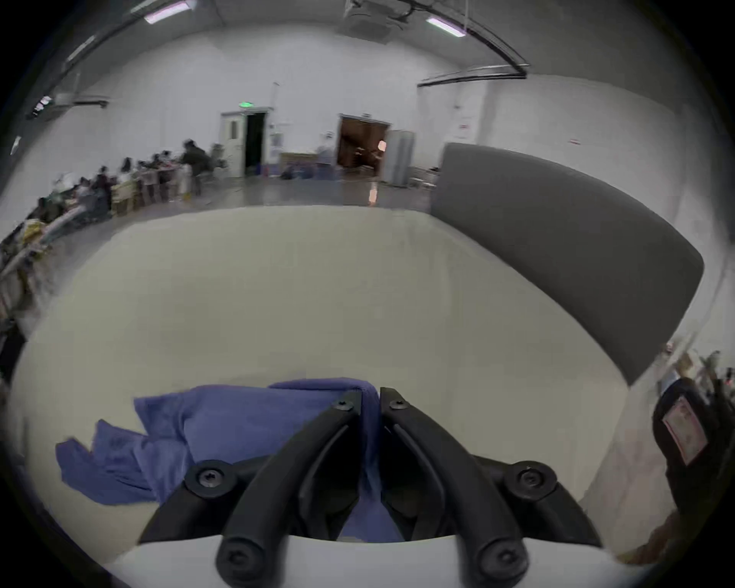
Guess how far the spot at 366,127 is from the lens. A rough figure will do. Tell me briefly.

That's 589 centimeters.

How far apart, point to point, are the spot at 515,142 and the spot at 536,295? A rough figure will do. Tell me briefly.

Approximately 750 centimeters.

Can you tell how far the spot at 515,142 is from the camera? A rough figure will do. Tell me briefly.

It's about 474 centimeters away.

